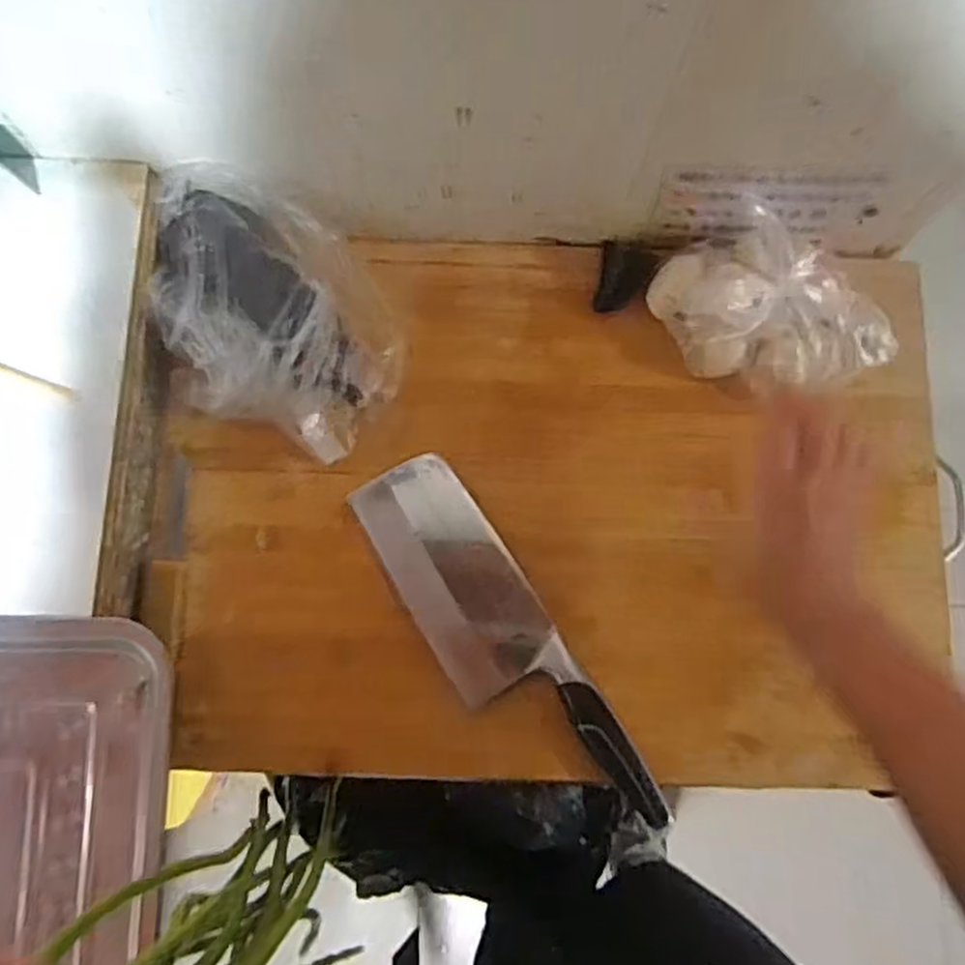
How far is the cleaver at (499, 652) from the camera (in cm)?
52.4
